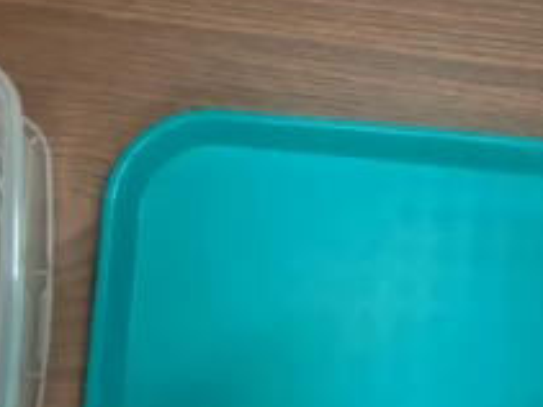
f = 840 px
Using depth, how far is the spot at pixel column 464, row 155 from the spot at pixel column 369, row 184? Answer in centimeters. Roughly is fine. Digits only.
5

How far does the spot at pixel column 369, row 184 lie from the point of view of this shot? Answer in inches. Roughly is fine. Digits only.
16

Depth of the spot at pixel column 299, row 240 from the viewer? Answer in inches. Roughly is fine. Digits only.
16

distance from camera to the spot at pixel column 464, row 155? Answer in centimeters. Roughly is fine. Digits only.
40

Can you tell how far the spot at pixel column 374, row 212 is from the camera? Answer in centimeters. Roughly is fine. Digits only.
40

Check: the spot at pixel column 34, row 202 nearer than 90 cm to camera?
Yes.

